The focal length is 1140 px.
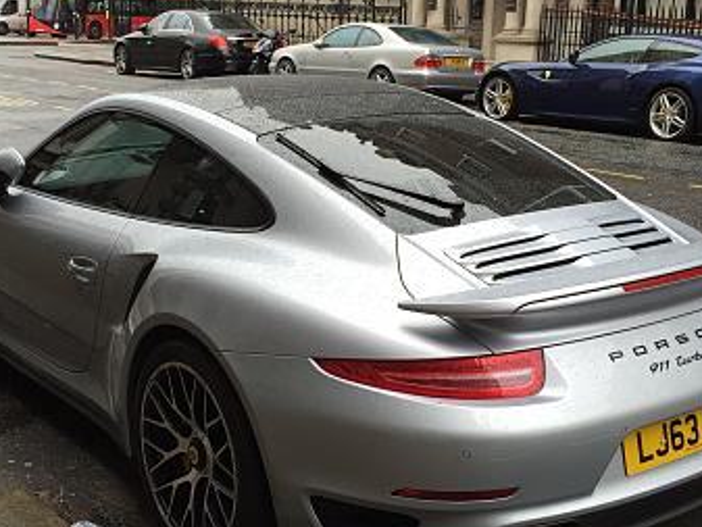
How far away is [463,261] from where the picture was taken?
10.2 ft

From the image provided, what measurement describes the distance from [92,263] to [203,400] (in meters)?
0.83

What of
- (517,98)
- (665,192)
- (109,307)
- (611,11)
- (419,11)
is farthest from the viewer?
(419,11)

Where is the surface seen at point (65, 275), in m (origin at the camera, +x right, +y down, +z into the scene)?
(-1.01, 0.04, 4.01)

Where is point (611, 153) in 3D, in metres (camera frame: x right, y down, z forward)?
(3.21, -1.36, 13.99)

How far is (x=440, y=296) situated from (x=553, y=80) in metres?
14.7

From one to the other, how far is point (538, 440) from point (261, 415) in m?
0.74

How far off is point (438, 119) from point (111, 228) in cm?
124

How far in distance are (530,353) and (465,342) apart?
0.17 meters

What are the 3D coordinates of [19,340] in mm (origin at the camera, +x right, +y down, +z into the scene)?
(-1289, 300, 4434)

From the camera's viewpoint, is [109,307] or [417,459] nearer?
[417,459]

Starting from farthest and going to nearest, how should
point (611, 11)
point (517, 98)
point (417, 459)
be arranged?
point (611, 11) > point (517, 98) > point (417, 459)

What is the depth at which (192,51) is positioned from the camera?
2535 cm

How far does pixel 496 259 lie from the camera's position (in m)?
3.13

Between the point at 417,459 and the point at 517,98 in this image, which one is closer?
the point at 417,459

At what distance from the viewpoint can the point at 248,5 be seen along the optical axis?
37546 millimetres

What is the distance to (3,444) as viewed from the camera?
4384 mm

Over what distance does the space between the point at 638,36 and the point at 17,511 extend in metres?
14.2

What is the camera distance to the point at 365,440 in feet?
9.21

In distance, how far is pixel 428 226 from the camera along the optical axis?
128 inches

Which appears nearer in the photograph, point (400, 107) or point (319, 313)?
point (319, 313)

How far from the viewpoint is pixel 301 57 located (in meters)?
21.8

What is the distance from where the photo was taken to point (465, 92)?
66.0 ft
